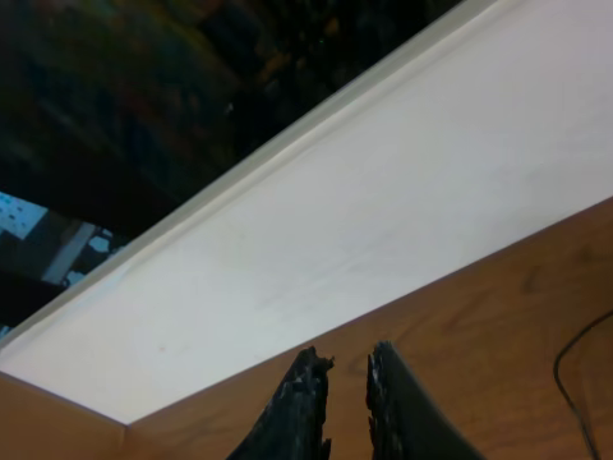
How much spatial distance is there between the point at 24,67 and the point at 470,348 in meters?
1.583

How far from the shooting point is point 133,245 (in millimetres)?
749

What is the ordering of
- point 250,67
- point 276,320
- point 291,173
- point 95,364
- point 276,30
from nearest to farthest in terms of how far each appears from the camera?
1. point 291,173
2. point 276,320
3. point 95,364
4. point 276,30
5. point 250,67

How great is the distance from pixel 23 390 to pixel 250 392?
1.683ft

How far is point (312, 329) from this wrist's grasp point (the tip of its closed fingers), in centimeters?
76.5

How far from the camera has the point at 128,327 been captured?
850mm

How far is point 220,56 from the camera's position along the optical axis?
1.748 meters

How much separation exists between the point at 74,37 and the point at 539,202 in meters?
1.701

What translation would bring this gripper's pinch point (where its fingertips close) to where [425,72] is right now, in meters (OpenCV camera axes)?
(0.146, -0.235, 0.421)

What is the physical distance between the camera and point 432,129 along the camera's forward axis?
55.9cm

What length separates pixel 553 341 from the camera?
55.1 cm

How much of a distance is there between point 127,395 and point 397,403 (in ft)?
3.631

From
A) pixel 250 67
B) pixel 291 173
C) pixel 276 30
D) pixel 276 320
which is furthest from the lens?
pixel 250 67

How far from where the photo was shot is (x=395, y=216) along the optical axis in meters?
0.654

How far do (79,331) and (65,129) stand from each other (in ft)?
2.862

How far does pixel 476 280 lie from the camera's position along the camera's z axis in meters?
0.695

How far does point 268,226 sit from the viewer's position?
67.7 cm

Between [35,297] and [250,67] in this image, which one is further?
[250,67]

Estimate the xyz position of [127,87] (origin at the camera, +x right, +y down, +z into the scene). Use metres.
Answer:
(-0.719, -0.574, 1.707)

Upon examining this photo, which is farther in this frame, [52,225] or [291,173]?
[52,225]

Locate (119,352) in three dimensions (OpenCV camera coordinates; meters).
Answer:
(-0.395, 0.259, 0.904)

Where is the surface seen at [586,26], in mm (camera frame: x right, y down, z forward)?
(334, -243, 467)

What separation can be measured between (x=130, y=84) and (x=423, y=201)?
4.950ft

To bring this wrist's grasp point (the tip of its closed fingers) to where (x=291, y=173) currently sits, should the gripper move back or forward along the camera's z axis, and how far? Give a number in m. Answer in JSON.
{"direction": "forward", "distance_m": 0.518}

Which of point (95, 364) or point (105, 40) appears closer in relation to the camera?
point (95, 364)

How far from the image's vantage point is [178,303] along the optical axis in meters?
0.800

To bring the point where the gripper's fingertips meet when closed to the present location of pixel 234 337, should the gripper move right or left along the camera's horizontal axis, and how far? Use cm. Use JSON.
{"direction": "left", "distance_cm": 15.2}
